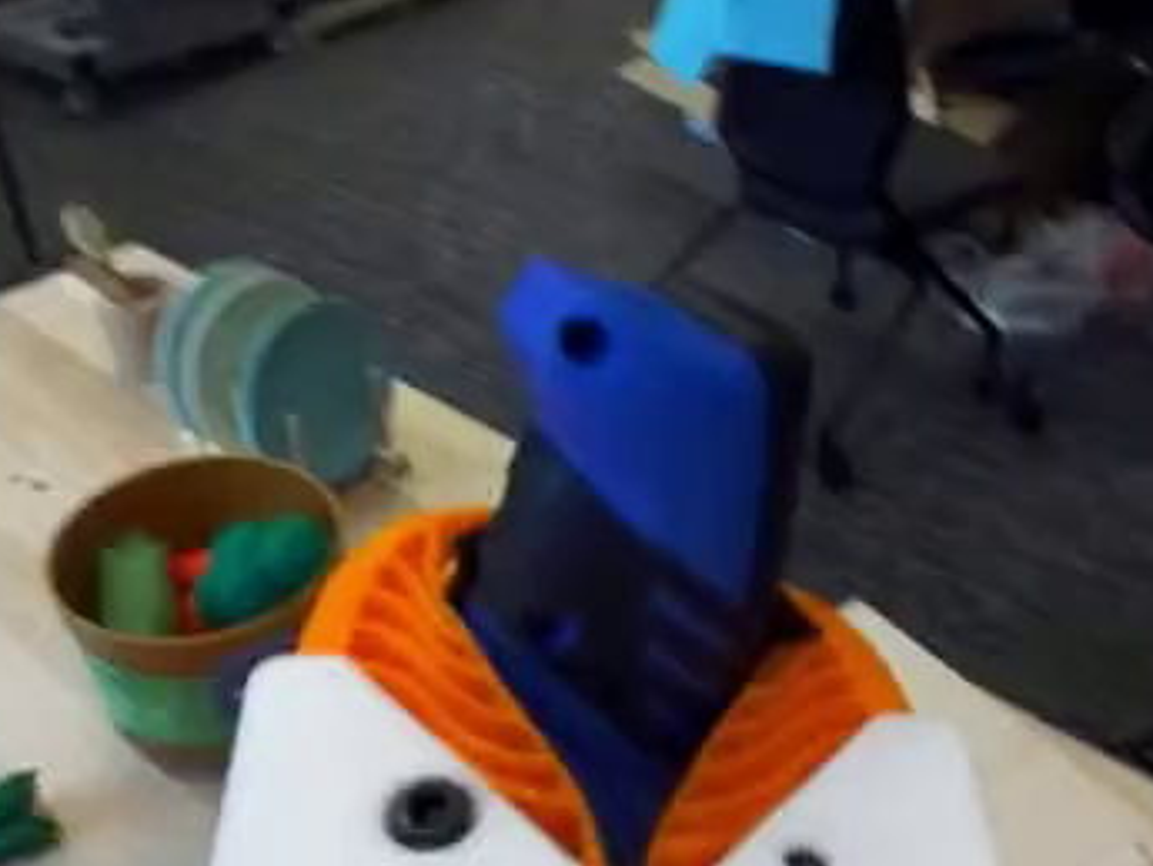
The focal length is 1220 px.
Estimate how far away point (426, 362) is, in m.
2.655
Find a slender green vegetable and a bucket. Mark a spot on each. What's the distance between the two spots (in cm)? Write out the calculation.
Slender green vegetable: pixel (5, 827), depth ≈ 54.4 cm
Bucket: pixel (168, 677), depth ≈ 53.6 cm
Difference in the image plane ≈ 10.2 cm
Depth difference = 54.4 − 53.6 = 0.8 cm
Distance = √(difference in the image plane² + depth difference²) = √(10.2² + 0.8²) = 10.2 cm
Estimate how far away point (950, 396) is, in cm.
257.8
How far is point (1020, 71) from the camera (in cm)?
284.9
